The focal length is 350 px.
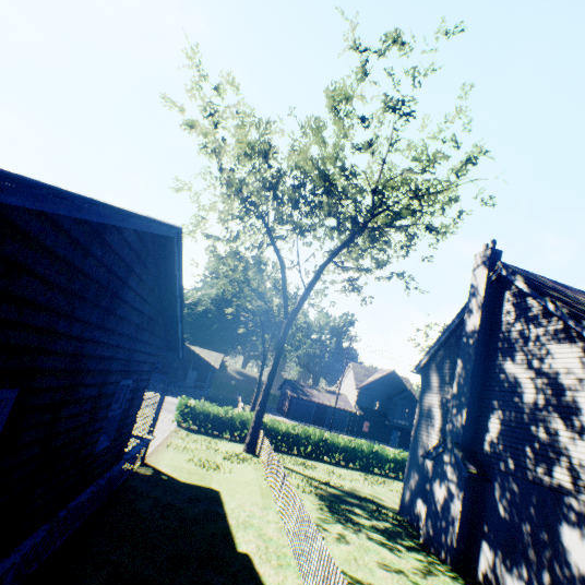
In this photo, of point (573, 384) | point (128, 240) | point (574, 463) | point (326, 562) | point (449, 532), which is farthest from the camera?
point (449, 532)

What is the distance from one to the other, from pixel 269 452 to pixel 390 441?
41.1 m

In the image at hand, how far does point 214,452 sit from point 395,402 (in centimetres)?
4033

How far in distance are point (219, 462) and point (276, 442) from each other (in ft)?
25.3

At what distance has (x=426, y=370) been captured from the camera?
17.5 metres

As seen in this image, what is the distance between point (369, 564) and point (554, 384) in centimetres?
783

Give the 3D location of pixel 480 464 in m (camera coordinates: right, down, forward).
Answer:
(6.78, 6.20, 11.95)

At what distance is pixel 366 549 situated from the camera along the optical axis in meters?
10.9

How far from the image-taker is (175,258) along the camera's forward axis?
7397 mm

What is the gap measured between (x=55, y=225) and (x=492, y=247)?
15.5 m

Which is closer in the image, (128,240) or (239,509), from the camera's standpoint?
(128,240)

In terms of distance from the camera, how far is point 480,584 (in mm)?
10348

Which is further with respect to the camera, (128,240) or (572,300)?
(572,300)

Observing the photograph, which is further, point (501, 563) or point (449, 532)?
point (449, 532)

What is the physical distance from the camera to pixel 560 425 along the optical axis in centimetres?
967

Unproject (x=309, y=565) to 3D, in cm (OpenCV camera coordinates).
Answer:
(41, 647, 786)

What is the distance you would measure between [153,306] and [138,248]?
2526 mm

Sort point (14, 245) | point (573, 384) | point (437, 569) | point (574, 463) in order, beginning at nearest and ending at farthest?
point (14, 245) → point (574, 463) → point (573, 384) → point (437, 569)

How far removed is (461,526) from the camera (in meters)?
11.4

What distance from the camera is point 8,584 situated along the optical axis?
525 cm

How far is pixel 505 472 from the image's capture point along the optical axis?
1091 cm

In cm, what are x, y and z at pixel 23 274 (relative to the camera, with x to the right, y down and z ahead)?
(-272, -17, 367)

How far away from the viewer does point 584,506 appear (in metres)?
8.32
